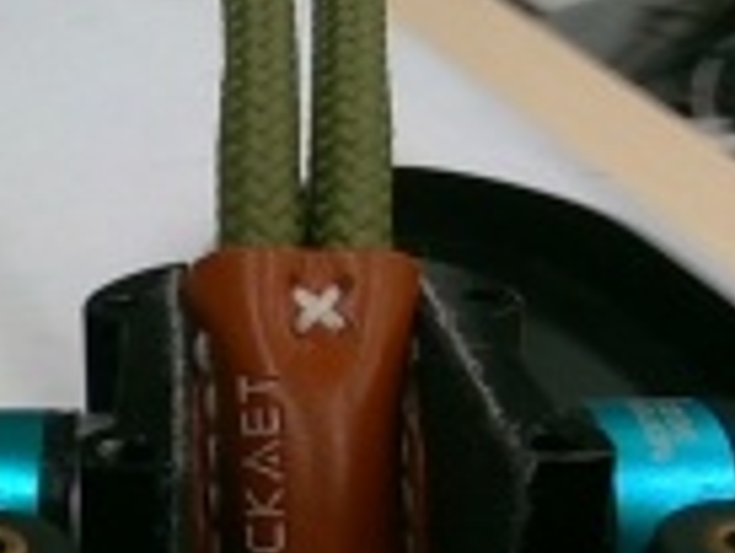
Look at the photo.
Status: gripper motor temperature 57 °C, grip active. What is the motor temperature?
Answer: The gripper motor temperature is 57 °C.
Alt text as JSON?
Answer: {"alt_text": "A brown leather tag on a doubled green cord, held between black gripper jaws above a white surface."}
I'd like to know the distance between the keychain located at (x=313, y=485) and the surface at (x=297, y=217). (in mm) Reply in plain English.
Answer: Around 24 millimetres.
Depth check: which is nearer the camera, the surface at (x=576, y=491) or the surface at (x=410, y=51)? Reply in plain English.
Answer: That's the surface at (x=576, y=491).
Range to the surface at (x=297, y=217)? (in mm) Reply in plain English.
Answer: Approximately 99 millimetres.
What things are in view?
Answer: In view are a brown leather piece on a green braided cord, black gripper jaws with shiny teal parts, a curved black object, and a white surface with a tan edge.
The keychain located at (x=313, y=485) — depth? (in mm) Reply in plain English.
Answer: 86 millimetres from the camera.
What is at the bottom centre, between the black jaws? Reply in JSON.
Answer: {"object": "brown leather piece with white stitching"}
